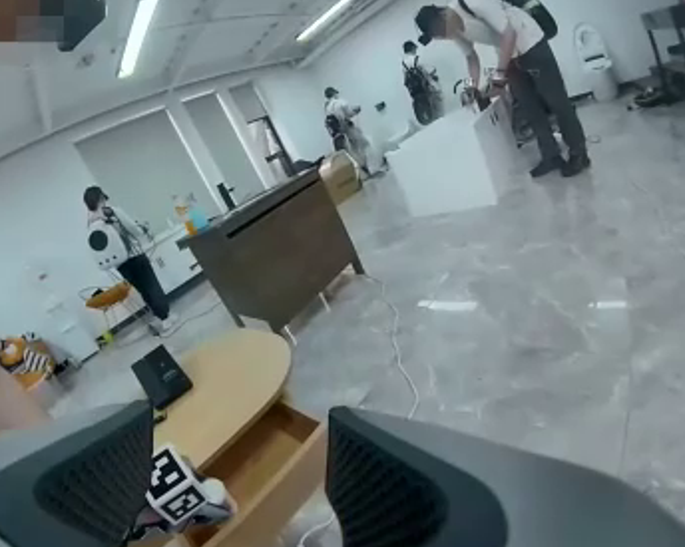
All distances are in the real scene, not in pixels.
**Can you estimate how far the spot at pixel (299, 265) is from the spot at pixel (233, 130)?**
3.92 meters

**Estimate depth: the spot at pixel (417, 80).**
4.16 meters

**what is distance between the spot at pixel (417, 80) and the spot at pixel (50, 231)**
5.45 meters

**Which of the spot at pixel (110, 22) and the spot at pixel (431, 355) is at the front, depth-wise?**
the spot at pixel (431, 355)

**Work out how far the spot at pixel (431, 355) is from the spot at pixel (18, 112).**
4.19 meters

**How big is the depth gap between the spot at pixel (50, 231) and the spot at pixel (18, 112)?**
0.67 meters

**How far does the camera sit from the spot at pixel (299, 265)?**
1.60 meters

